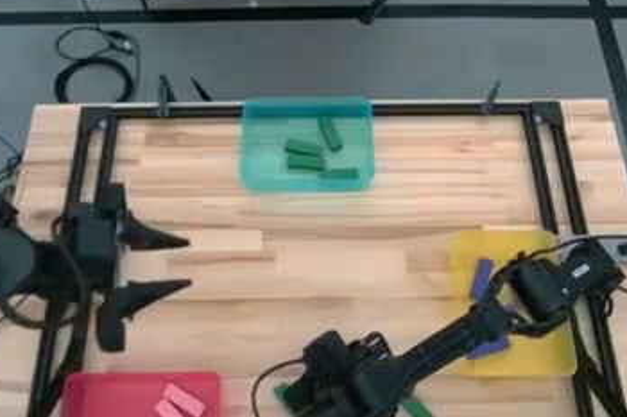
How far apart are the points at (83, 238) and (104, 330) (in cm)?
9.5
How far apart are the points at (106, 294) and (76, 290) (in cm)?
3.3
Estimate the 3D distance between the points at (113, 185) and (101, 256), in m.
0.117
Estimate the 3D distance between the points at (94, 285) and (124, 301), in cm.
4.2
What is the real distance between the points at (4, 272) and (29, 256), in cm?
3.2
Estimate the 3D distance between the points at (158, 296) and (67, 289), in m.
0.095
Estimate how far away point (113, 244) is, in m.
0.636
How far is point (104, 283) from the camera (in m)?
0.617
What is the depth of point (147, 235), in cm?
65.3
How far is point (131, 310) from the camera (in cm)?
60.1
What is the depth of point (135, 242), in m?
0.668
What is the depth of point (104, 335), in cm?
57.3
